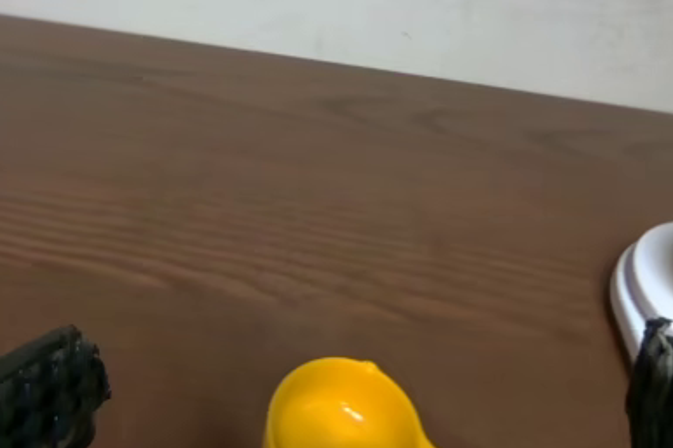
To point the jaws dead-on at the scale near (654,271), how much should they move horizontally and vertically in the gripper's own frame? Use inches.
right by 6.6, down by 5.1
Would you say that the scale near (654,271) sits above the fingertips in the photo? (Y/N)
Y
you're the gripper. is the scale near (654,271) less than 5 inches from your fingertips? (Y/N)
N
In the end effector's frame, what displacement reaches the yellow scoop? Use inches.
left by 0.4, down by 5.5, forward by 3.8
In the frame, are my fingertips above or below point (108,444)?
above
